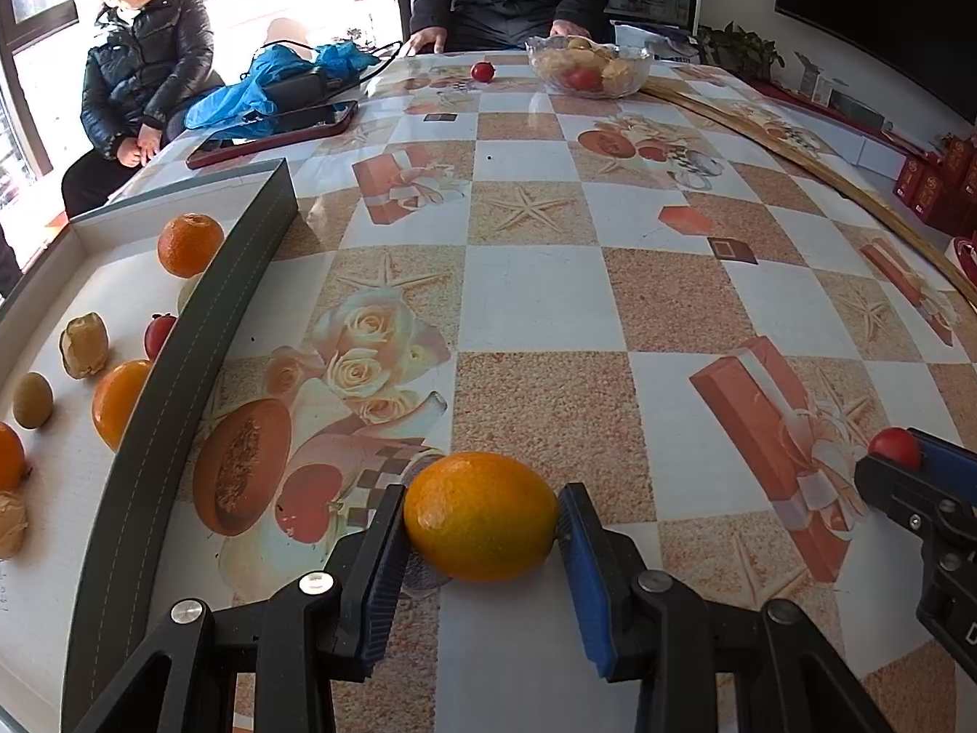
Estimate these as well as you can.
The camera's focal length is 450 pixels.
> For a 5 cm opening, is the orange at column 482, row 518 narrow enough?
Yes
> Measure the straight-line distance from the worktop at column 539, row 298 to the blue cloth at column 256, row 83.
40.7 cm
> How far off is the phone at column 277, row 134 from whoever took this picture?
30.8 cm
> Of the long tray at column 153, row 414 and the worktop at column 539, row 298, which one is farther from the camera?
The worktop
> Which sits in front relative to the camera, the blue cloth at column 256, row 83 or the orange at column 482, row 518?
The orange
